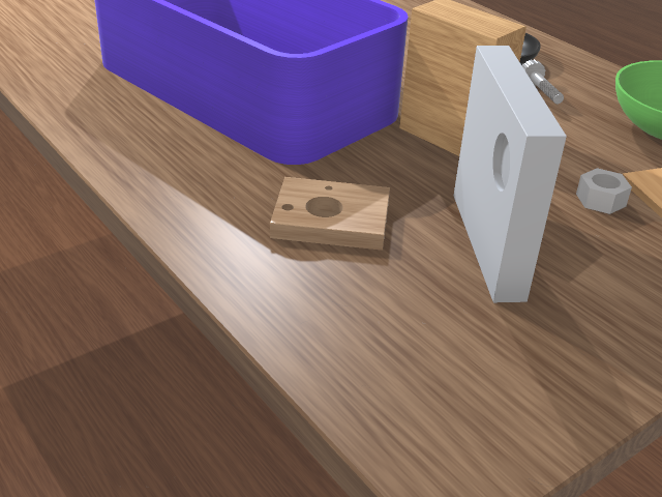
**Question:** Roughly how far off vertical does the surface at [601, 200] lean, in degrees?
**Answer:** 0°

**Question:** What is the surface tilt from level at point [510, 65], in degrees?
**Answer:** 0°

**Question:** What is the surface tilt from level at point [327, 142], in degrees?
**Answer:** 90°

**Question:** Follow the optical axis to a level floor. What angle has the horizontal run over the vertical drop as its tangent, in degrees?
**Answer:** 54°

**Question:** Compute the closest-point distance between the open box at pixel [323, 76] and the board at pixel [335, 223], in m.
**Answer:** 0.05 m

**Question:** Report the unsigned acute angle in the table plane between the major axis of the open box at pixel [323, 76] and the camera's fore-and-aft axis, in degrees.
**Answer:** 48°

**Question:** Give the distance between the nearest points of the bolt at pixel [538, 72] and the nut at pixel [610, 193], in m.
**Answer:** 0.15 m

